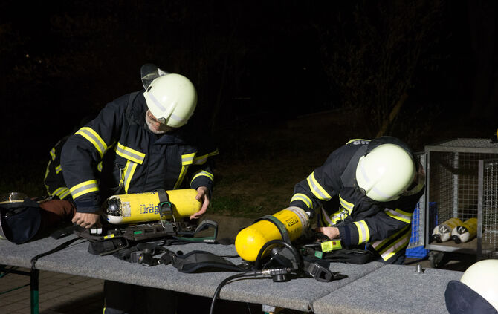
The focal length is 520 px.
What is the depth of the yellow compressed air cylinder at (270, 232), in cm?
265.2
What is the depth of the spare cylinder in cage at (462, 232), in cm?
532.2
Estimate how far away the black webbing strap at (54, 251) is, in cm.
299.4
